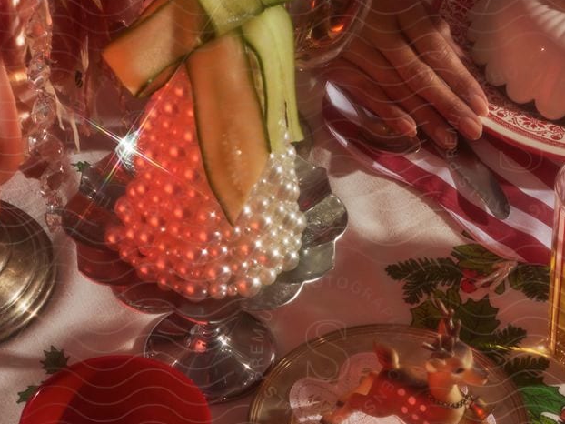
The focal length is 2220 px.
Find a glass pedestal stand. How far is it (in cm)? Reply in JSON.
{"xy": [207, 322], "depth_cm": 131.7}
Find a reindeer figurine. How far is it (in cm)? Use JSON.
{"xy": [425, 396], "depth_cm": 126.1}
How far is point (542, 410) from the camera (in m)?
1.310
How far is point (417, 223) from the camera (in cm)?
142.4
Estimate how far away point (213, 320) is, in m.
1.310
